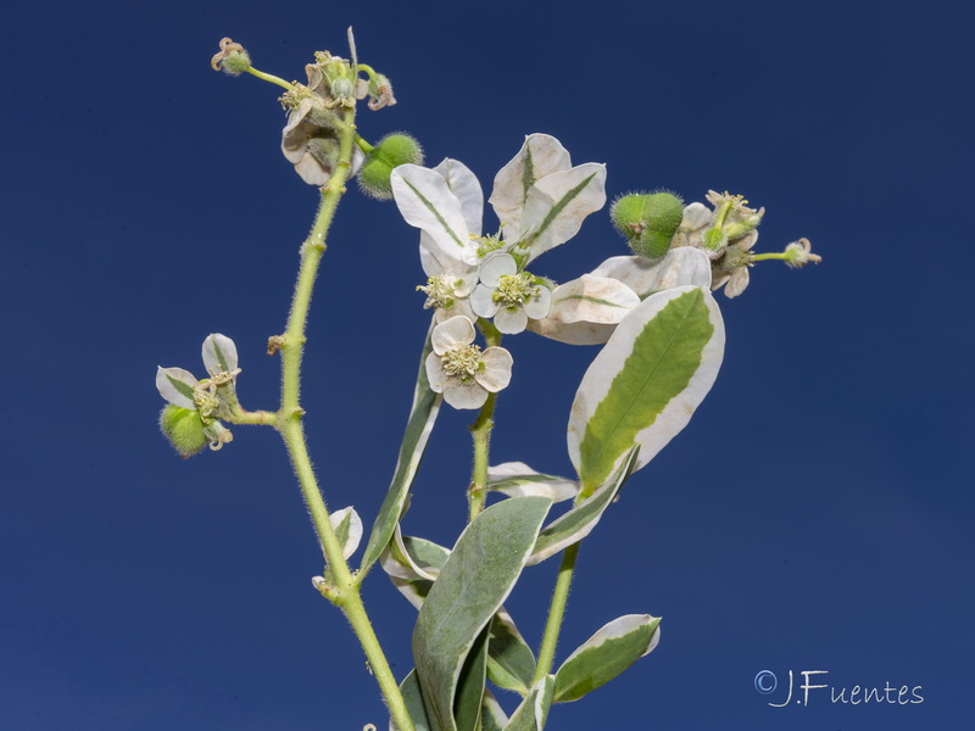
Q: how big is the variegated leaf @ 646,381 lengthwise
A: 1.3 cm
B: 2.4 cm
C: 8.3 cm
D: 4.5 cm
A: B
Q: For my lab report, what is the width of the variegated leaf @ 646,381?
A: 1.1 cm
Q: If you measured straight from the hairy green capsule @ 647,221 to the variegated leaf @ 646,381 with a ruler, what would you get?
A: 1.8 cm
